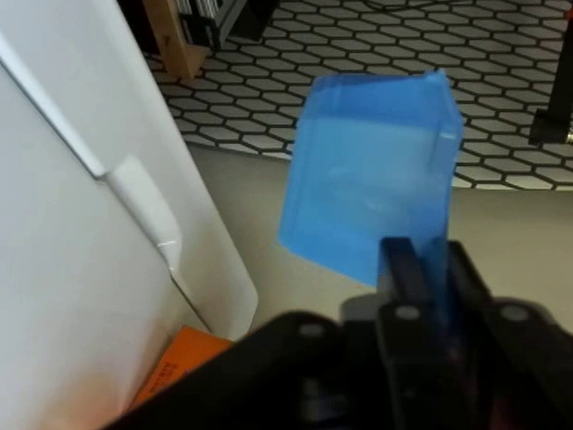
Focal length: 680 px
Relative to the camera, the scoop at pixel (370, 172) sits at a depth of 7 inches.
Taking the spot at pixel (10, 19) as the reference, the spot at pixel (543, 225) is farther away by 22 inches.
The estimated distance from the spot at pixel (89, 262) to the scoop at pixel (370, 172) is 12 inches.
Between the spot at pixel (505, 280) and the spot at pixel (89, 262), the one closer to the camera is the spot at pixel (89, 262).
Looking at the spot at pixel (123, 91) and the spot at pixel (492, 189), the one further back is the spot at pixel (492, 189).
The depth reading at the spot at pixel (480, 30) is 38 inches.
